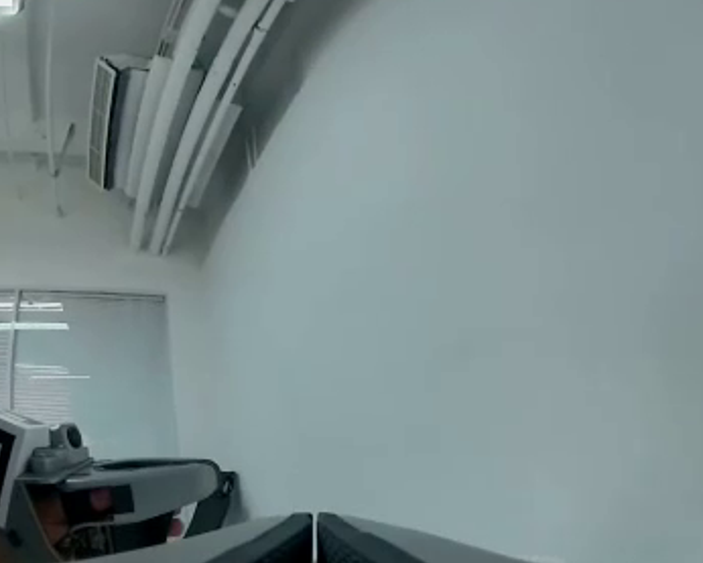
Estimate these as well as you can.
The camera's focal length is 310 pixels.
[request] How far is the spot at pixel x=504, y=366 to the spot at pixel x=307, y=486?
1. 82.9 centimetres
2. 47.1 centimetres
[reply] 1. 82.9 centimetres
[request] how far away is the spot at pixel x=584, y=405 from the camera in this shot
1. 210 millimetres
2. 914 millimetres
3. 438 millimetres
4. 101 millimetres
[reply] 3. 438 millimetres
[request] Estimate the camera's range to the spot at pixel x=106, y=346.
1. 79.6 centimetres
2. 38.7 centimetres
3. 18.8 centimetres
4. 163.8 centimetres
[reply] 4. 163.8 centimetres
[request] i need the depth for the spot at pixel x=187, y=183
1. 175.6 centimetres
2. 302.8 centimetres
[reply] 1. 175.6 centimetres
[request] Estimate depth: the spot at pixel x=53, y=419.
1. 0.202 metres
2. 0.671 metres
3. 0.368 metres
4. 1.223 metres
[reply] 4. 1.223 metres
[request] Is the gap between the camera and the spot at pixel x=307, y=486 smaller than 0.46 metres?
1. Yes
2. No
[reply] 2. No
